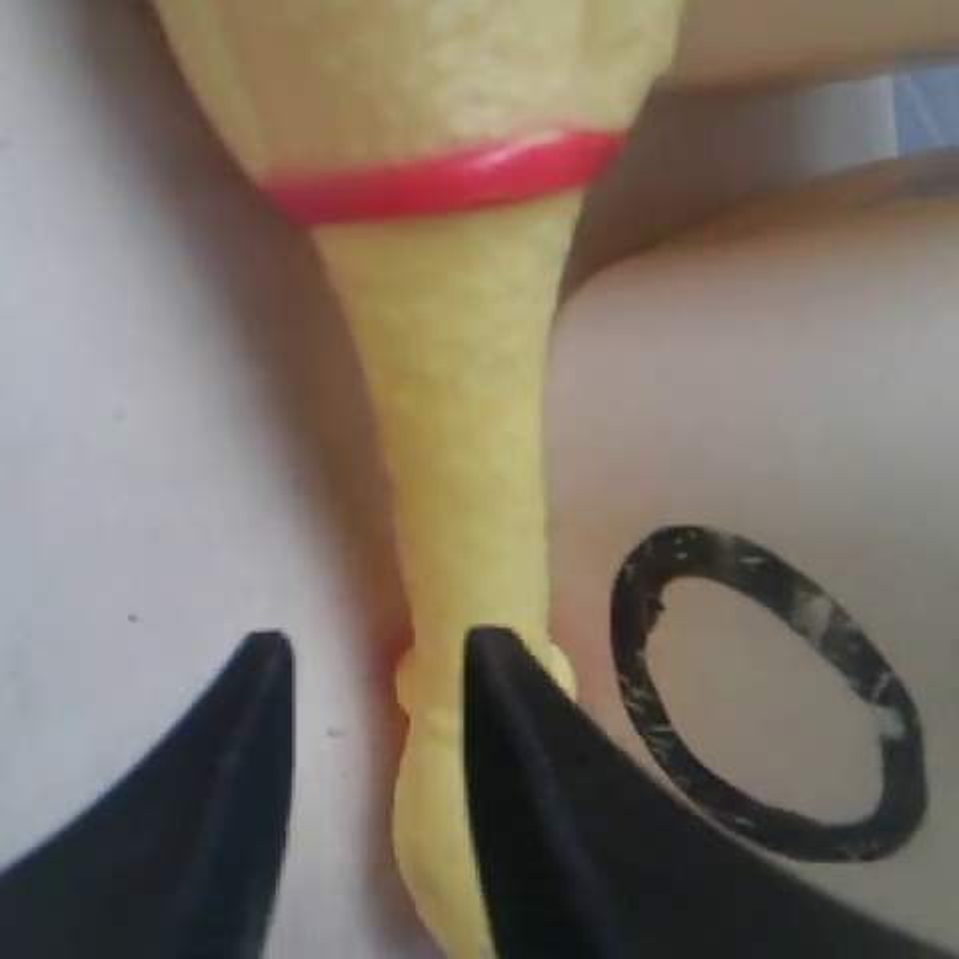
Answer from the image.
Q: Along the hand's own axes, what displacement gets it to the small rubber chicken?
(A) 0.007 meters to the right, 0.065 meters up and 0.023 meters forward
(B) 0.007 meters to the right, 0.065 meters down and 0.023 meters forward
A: (A) 0.007 meters to the right, 0.065 meters up and 0.023 meters forward
